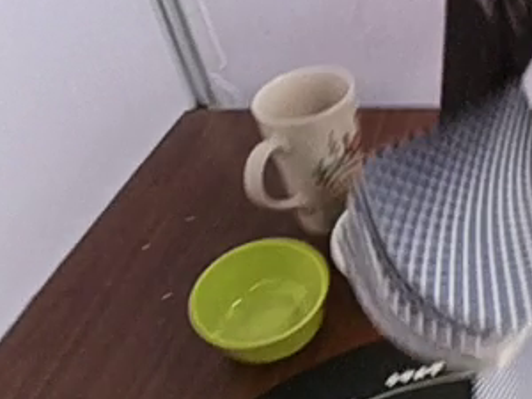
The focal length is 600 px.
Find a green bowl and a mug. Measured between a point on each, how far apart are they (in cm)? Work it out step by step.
Green bowl: at (259, 298), depth ≈ 50.6 cm
Mug: at (302, 139), depth ≈ 49.6 cm
Gap across the image ≈ 14.2 cm
Depth gap = 50.6 − 49.6 = 1.0 cm
Straight-line distance = √(gap across the image² + depth gap²) = √(14.2² + 1.0²) = 14.2 cm
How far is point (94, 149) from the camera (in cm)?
72.0
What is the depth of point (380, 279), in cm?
13.7
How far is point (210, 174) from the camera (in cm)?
71.4
